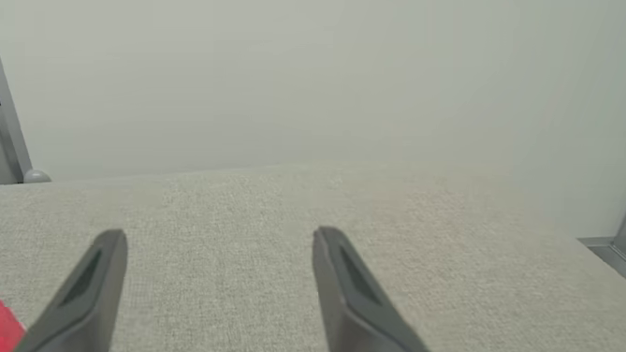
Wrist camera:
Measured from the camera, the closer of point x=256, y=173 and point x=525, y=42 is point x=256, y=173.
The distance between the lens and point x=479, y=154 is 75.1 centimetres.
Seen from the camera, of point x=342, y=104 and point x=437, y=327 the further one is point x=342, y=104.
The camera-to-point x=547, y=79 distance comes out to 70.9 centimetres.
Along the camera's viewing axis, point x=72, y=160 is 63.4 centimetres out.
